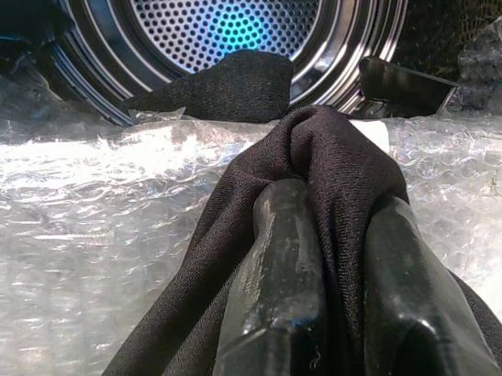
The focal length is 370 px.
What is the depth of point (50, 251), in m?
0.111
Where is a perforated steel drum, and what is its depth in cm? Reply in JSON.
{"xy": [160, 10], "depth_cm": 62.2}
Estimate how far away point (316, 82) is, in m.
0.706
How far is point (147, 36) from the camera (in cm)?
62.4
